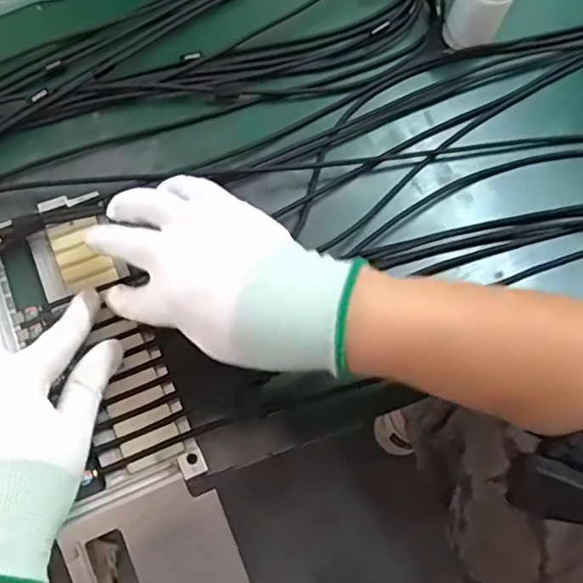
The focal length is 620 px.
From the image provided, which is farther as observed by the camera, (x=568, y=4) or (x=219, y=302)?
(x=568, y=4)

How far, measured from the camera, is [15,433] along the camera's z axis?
0.31 m

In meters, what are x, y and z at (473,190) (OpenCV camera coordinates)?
(0.129, -0.074, 0.461)

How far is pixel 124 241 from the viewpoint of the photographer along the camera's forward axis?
34.7cm

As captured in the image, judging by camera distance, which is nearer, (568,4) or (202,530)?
(202,530)

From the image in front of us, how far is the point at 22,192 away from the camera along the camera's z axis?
412 millimetres

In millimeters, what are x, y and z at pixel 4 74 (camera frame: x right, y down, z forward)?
(-223, -168, 445)

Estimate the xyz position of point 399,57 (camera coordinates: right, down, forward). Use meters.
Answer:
(0.084, -0.186, 0.490)

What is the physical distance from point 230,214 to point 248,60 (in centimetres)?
19.7

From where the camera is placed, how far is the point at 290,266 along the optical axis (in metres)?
0.33

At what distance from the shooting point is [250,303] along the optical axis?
314 millimetres

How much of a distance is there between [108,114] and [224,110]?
0.287ft

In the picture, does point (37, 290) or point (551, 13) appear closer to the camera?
point (37, 290)

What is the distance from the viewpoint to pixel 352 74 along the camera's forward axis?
48.6 centimetres

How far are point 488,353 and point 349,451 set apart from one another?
61.6 cm

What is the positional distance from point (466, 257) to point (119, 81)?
0.949ft

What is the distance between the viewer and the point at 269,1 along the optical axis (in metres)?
0.51

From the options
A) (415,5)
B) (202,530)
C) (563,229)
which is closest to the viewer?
(202,530)

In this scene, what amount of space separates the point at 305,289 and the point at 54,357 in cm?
14.8

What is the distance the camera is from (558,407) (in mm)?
328

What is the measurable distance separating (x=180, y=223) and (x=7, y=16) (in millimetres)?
285

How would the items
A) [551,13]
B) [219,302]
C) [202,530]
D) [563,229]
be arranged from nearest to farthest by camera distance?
[219,302] → [202,530] → [563,229] → [551,13]

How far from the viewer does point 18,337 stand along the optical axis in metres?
0.37
